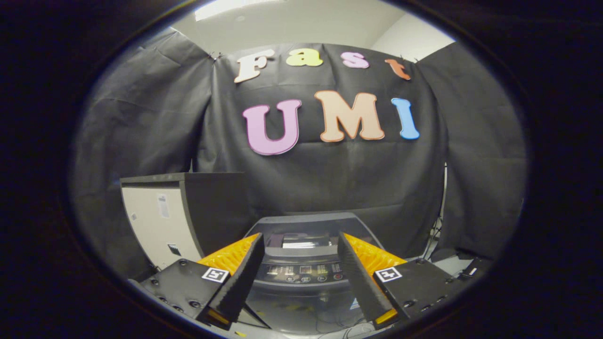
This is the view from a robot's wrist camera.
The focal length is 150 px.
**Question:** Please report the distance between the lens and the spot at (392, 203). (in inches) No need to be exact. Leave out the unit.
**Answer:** 28

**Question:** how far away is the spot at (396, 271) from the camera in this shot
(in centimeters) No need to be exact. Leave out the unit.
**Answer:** 6

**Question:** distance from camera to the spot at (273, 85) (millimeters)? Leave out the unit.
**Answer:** 683

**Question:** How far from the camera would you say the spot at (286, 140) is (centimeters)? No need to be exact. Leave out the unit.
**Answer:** 70

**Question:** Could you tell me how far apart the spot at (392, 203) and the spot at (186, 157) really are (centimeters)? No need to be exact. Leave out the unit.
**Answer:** 109

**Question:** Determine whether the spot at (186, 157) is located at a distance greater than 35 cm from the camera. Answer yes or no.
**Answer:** Yes

